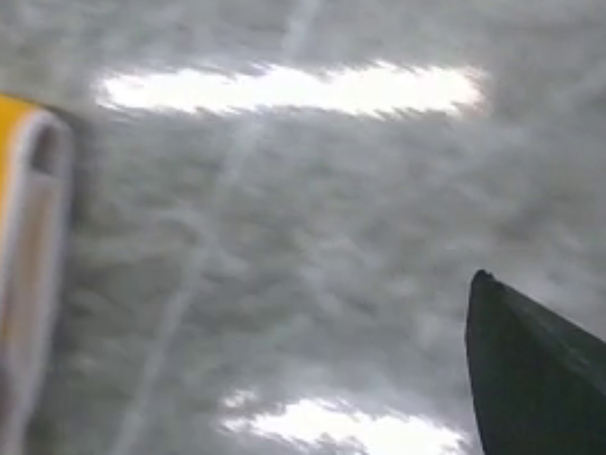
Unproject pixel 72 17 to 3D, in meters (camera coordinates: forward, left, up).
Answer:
(0.291, 0.077, 0.070)

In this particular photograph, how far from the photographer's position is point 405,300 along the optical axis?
0.815 feet

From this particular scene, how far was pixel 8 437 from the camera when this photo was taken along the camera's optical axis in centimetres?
29.1

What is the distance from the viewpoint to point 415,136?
24.6 centimetres

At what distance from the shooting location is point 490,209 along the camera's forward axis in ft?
0.784

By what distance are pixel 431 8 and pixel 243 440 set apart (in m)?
0.135

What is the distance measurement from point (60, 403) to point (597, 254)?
0.573 feet

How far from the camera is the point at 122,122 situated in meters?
0.283

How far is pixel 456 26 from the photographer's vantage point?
0.241 meters

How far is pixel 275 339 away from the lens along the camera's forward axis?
0.264m

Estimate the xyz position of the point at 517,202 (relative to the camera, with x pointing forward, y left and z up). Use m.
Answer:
(0.236, -0.055, 0.007)

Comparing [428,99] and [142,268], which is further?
[142,268]

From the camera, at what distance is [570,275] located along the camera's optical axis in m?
0.231

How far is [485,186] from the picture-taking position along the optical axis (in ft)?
0.785

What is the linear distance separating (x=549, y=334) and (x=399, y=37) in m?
0.146

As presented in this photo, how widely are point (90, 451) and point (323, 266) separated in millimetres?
103

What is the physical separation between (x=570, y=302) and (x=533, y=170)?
0.113 ft

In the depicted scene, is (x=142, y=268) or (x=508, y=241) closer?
(x=508, y=241)

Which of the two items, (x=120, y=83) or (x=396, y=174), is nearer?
(x=396, y=174)

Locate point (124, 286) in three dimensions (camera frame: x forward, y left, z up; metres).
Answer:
(0.284, 0.057, -0.019)
